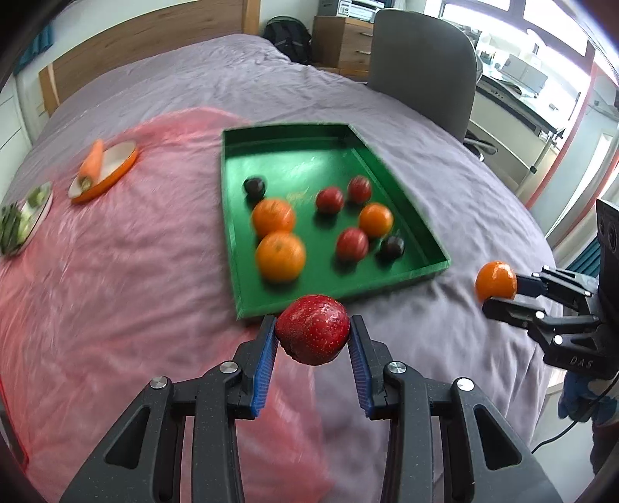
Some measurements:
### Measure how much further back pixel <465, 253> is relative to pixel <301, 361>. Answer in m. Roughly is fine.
0.16 m.

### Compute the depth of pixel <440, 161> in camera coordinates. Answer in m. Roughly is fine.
0.38 m.

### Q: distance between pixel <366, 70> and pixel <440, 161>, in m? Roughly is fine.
1.54 m.

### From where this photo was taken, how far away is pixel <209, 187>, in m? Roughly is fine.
0.28 m.

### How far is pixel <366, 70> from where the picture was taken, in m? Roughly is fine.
1.30 m.

